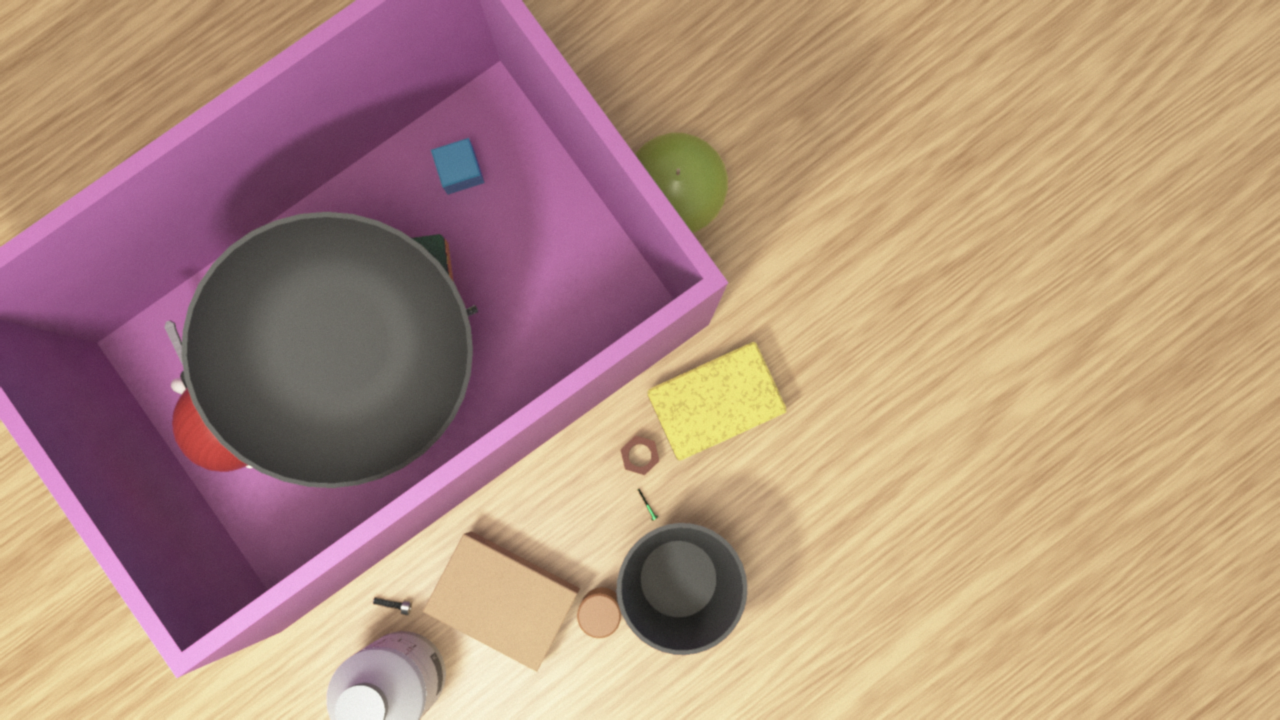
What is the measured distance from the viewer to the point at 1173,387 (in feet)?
3.248

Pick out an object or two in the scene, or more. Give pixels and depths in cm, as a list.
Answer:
- bowl (327, 350): 86.2 cm
- sponge (716, 401): 96.1 cm

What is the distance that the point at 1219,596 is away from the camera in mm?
977

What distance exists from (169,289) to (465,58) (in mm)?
274

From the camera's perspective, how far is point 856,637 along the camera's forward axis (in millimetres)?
975

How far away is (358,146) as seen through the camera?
976 mm

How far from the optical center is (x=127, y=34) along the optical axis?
1.013 m

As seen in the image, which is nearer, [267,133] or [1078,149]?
[267,133]

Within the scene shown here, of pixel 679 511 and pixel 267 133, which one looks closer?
pixel 267 133

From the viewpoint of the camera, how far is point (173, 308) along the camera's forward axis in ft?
3.256

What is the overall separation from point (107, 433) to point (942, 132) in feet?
2.042

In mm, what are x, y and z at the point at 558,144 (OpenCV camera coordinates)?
(-60, -159, 1003)

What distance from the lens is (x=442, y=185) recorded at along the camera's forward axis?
971mm

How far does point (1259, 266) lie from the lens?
3.273ft

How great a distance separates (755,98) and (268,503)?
463 mm

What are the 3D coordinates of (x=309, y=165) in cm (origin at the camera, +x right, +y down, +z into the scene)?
(-23.0, -13.6, 94.7)

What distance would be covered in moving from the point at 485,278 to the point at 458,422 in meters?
0.107

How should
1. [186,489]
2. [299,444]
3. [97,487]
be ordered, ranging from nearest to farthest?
[97,487], [299,444], [186,489]
